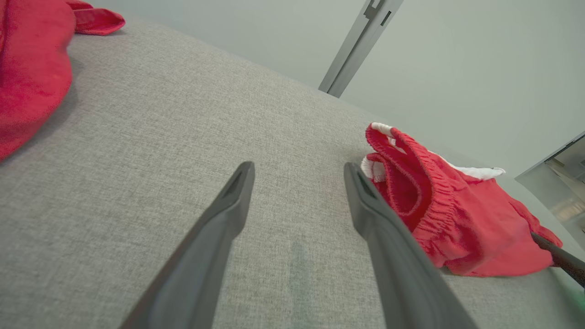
<question>Is it the case that the point at (147, 223) is closer to the camera than the grey metal post located at (357, 45)? (yes/no)</question>
<answer>Yes</answer>
<question>Estimate the distance that separates the point at (131, 22) and the point at (147, 223). In centimeters, please. Answer in a sentence.</question>
<answer>The actual distance between the point at (131, 22) and the point at (147, 223) is close to 27.2 cm.</answer>
<question>Is the point at (353, 279) set back farther from the camera than the point at (396, 272)? (yes/no)</question>
<answer>Yes</answer>
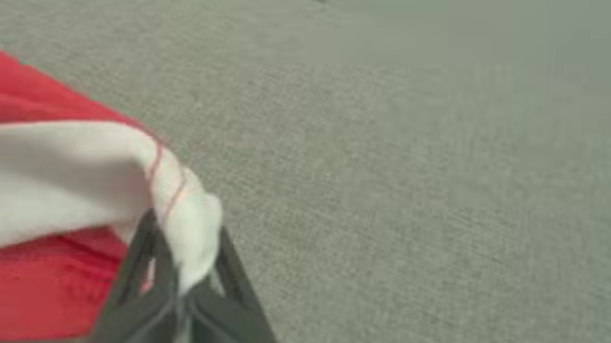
<question>Estimate the distance that separates the point at (317, 174) and the point at (551, 186). In centimeters, please. Answer in a sentence.</question>
<answer>The actual distance between the point at (317, 174) and the point at (551, 186) is close to 10.0 cm.</answer>
<question>Is the point at (317, 298) set back farther from the camera than the point at (317, 174)? (yes/no)</question>
<answer>No</answer>
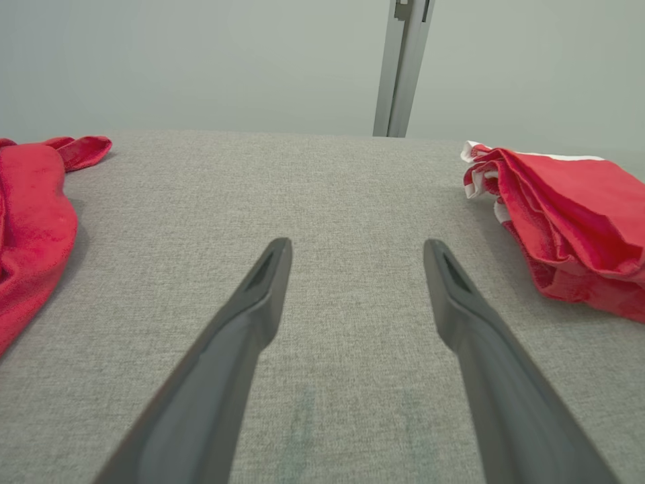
<question>Estimate the distance that separates the garment located at (616, 236) and the point at (238, 163). In centimeters, please. Answer in a sentence.</question>
<answer>The actual distance between the garment located at (616, 236) and the point at (238, 163) is close to 28.9 cm.</answer>
<question>Is the point at (33, 60) set back farther from the camera than the garment located at (616, 236)? (yes/no)</question>
<answer>Yes</answer>
